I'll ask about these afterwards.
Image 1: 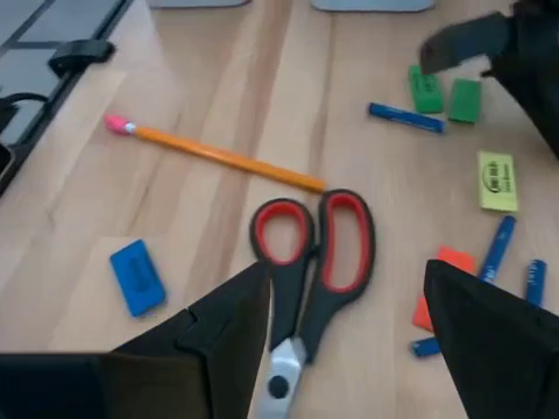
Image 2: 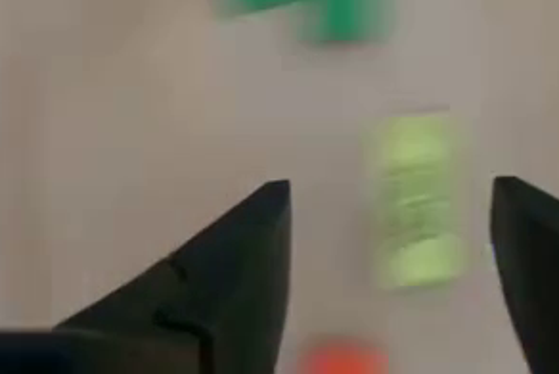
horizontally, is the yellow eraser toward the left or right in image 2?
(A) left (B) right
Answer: (B) right
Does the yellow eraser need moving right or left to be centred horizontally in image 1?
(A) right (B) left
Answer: (B) left
